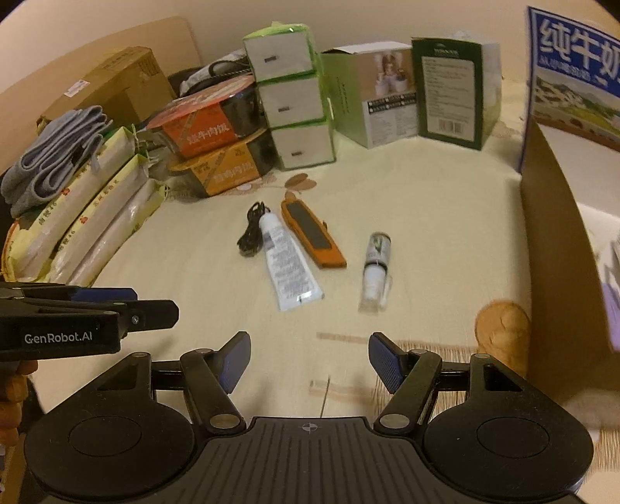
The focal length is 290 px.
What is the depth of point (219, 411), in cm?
6.1
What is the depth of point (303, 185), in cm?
44.4
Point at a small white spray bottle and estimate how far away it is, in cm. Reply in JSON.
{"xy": [375, 266], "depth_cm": 27.6}
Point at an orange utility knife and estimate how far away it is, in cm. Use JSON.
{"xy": [311, 233], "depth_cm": 33.5}
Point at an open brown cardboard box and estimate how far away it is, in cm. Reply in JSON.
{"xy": [557, 248], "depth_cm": 17.1}
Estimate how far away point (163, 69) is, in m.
0.909
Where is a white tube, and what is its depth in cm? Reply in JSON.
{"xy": [287, 268], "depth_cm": 31.7}
